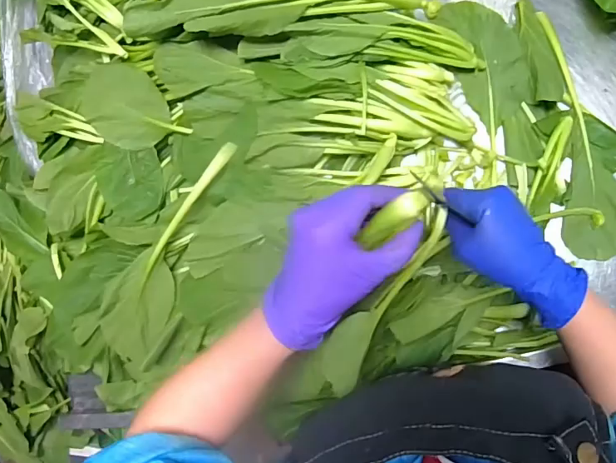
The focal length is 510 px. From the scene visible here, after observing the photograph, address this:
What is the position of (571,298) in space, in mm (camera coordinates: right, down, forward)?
(208, 50, 363)

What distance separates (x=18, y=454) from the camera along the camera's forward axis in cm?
86.8

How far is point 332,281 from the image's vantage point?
34.7cm

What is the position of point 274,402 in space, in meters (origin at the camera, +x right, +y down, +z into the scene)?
(-0.031, 0.163, 0.473)

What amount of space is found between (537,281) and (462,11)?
13.47 inches

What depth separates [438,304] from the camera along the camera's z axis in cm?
48.7

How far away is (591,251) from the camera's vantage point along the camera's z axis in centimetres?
51.7

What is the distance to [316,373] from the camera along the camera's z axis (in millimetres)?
426

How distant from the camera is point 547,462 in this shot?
0.234 metres

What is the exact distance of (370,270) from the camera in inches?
13.79

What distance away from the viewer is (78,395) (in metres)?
0.640

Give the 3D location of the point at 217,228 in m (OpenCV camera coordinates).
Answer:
(-0.097, -0.004, 0.551)

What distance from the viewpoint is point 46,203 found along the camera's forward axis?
585mm
